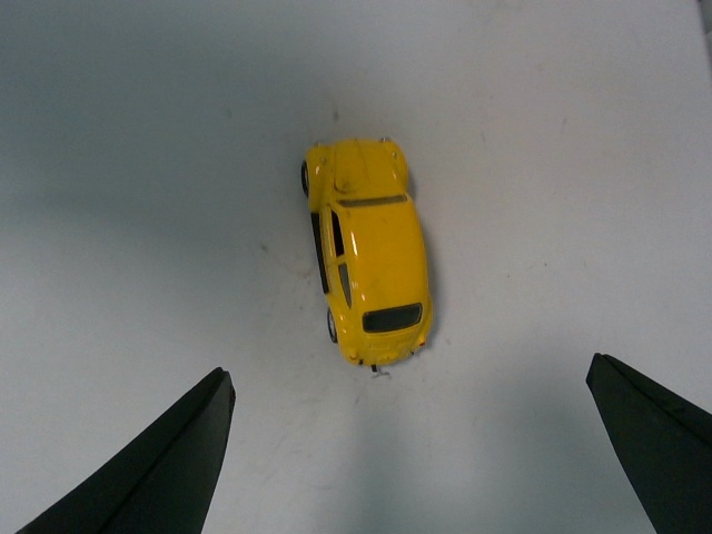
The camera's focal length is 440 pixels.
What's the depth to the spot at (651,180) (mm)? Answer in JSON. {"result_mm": 266}
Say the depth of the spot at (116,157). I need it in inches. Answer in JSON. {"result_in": 7.7}
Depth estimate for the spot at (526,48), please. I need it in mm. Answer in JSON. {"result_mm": 259}
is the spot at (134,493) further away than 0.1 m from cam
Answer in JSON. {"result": false}
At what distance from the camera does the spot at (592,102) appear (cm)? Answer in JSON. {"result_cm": 26.5}
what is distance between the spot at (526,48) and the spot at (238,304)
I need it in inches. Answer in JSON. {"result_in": 8.7}
